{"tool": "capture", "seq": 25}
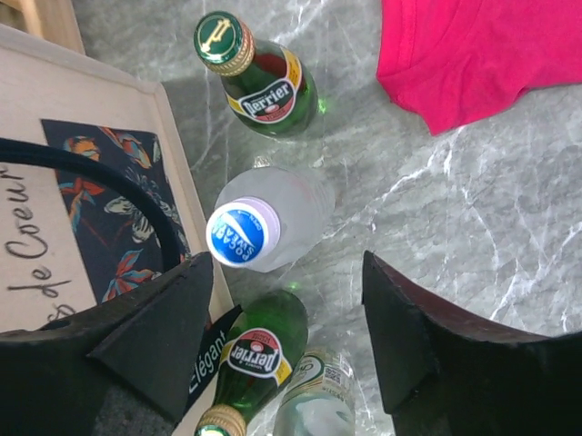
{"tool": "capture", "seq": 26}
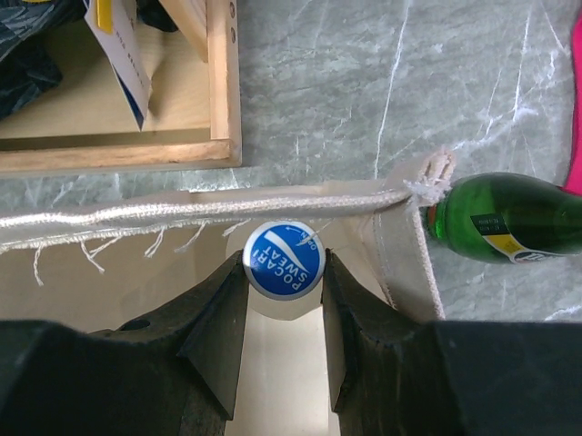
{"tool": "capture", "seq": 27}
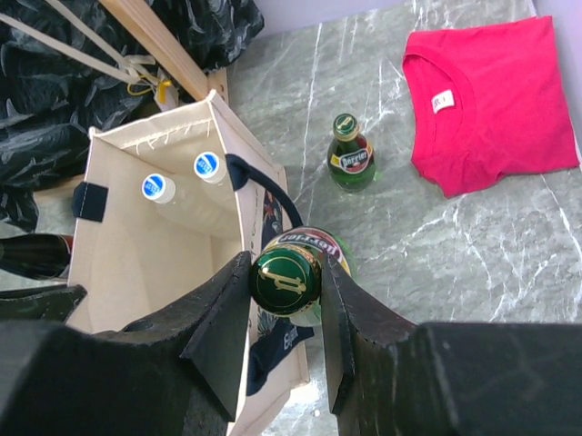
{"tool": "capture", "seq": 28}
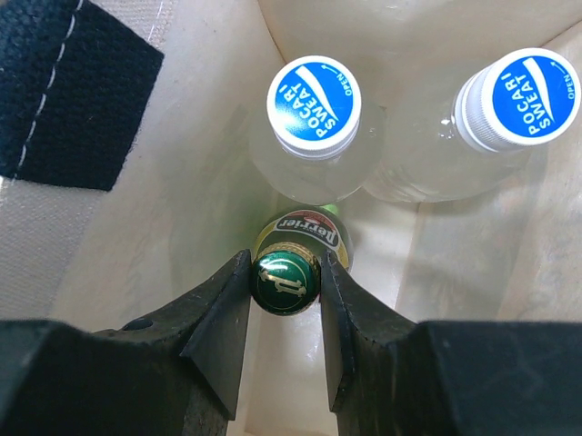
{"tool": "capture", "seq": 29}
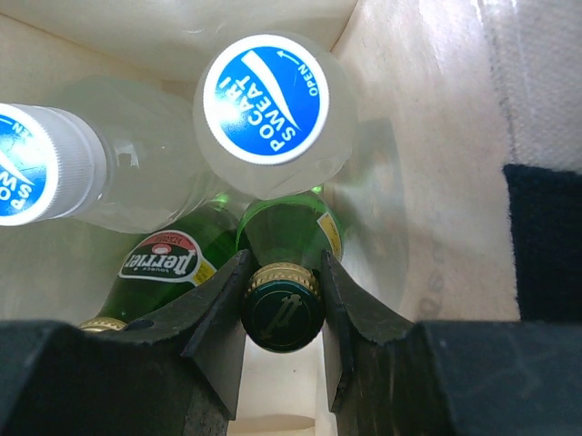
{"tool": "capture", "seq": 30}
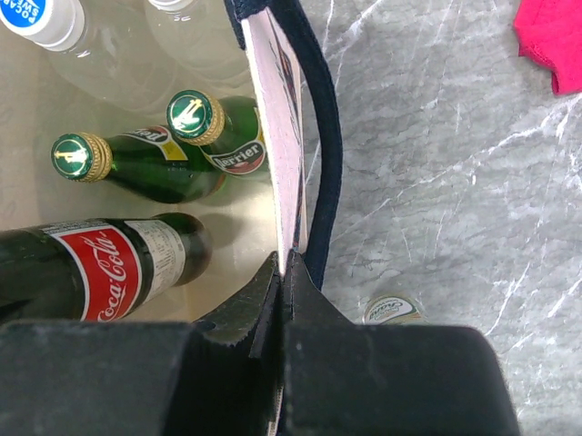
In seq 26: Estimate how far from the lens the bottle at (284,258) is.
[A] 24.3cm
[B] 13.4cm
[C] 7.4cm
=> B
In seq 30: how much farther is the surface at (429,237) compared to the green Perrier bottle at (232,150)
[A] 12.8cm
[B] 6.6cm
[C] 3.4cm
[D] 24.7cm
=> A
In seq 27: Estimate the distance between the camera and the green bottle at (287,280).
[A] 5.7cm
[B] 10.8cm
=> B
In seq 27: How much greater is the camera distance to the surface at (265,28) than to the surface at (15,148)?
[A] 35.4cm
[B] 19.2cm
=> B
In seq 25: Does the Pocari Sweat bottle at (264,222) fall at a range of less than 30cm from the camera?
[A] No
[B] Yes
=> B
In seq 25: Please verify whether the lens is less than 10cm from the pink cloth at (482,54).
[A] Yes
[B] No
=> B
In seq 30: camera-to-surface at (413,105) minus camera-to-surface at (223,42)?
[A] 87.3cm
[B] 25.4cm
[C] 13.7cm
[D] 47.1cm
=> C
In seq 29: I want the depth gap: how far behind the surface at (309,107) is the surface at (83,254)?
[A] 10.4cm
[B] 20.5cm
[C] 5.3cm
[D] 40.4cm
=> A
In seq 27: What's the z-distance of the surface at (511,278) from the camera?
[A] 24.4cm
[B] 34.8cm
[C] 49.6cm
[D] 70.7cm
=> C
